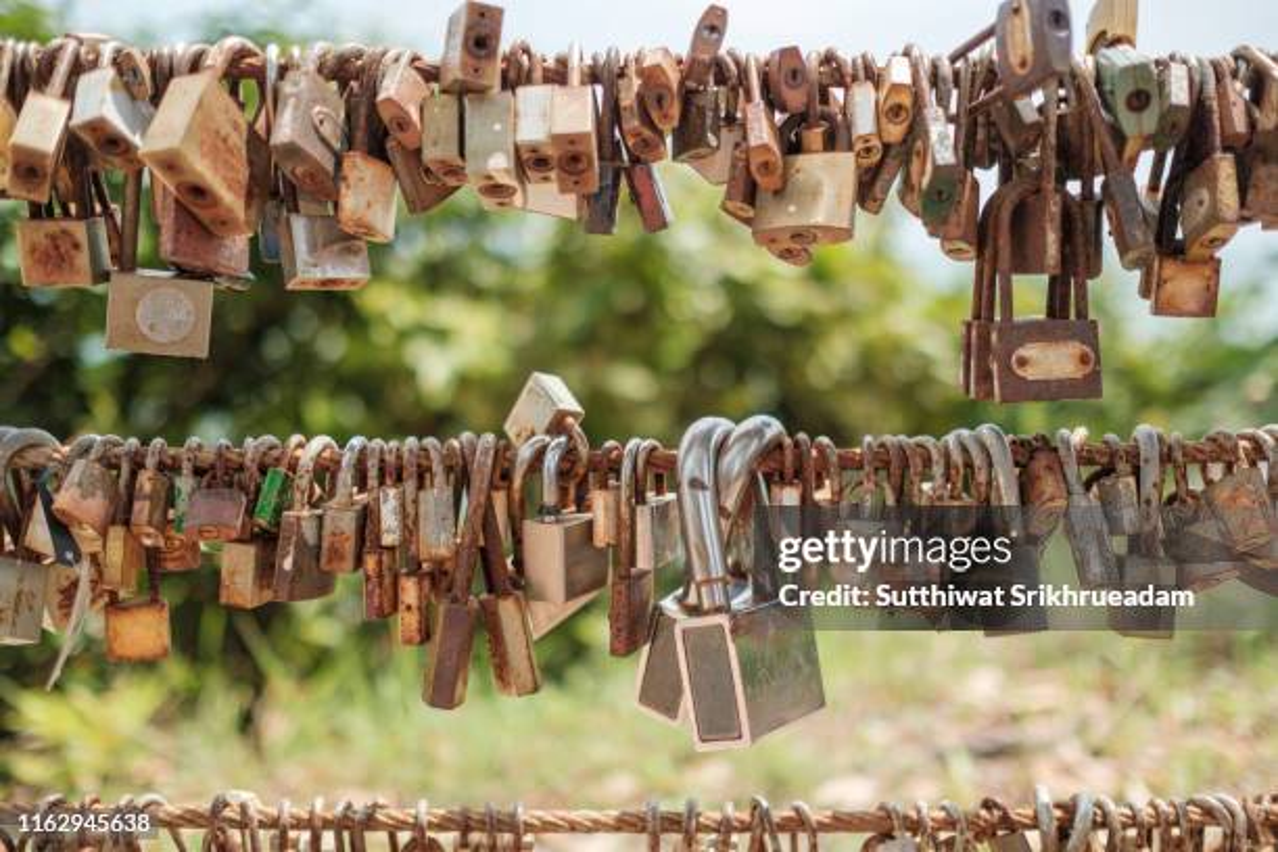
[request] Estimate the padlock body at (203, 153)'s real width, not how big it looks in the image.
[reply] 3.3 cm
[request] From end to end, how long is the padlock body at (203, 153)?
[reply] 5.3 cm
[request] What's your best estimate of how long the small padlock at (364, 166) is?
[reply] 6.3 cm
